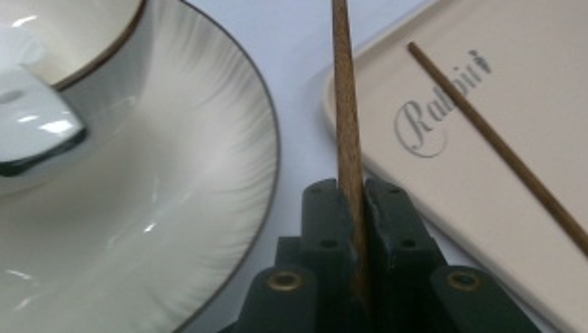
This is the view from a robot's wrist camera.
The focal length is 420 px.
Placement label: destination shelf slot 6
[request] how much further back is the chopstick at pixel (531, 185) compared to pixel (243, 249)
[reply] Estimated 7.6 cm.
[request] In terms of distance to the camera, which is greater: pixel (170, 274) or the point at pixel (22, 116)?
[reply] It's pixel (170, 274).
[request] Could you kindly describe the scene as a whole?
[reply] A dark gripper at the bottom of the view grasps a slender brown stick over a pale surface. To the left is a glossy white dish with a dark rim, along with part of a white vessel. To the right is a beige tray bearing dark decorative lettering, with another brown stick resting across it.
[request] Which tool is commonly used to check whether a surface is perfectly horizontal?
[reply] A spirit level
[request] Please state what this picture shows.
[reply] A dark gripper holds a thin brown stick above a pale surface, between white dishware and a beige tray on which a second stick lies.
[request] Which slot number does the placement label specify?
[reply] Slot 6
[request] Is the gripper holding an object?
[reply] Yes, it is.
[request] Depth reading at pixel (546, 124)?
[reply] The depth is 24.1 cm.
